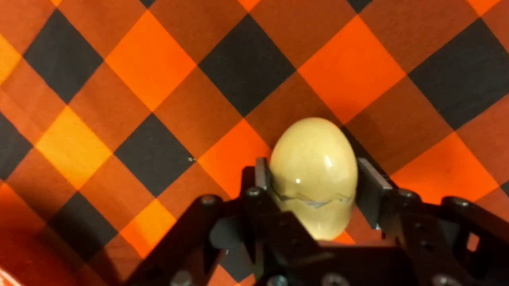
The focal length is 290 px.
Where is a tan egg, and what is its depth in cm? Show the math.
Position in the image: (313, 163)
Edge pixels: (272, 178), (357, 178)
Size in the image = 357 - 272 = 85 px
True size ~ 4.2 cm
Distance from the camera = focal length * true size / size in the image = 290 * 4.2 / 85 = 14.3 cm
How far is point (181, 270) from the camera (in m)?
0.083
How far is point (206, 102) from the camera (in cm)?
17.6
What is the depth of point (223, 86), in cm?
17.2
